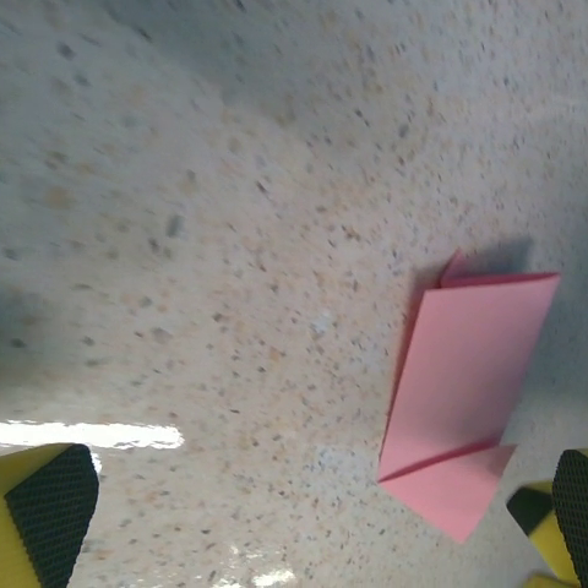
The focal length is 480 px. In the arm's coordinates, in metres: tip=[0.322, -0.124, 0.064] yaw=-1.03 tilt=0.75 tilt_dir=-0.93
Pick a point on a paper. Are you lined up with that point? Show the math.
Paper: pixel (444, 458)
Where the gripper would land if lowered straight down: (188, 360)
Offset right in the image ≈ 0.134 m
Offset up in the image ≈ -0.114 m
Image right, in the arm's axes = (cos(yaw), sin(yaw)) = (cos(-1.03), sin(-1.03)) = (0.515, -0.857)
Image up, in the arm's axes = (-sin(yaw), cos(yaw)) = (0.857, 0.515)
Move = offset right × image right + offset up × image up = 0.134 × (0.515, -0.857) + (-0.114) × (0.857, 0.515) = (-0.029, -0.174) m
New position = tip + move = (0.322, -0.124) + (-0.029, -0.174) = (0.293, -0.298) m
Length of the move = √((-0.029)² + (-0.174)²) = 0.176 m
Lined up (within 0.02 m)? 0.176 ≥ 0.02, so no
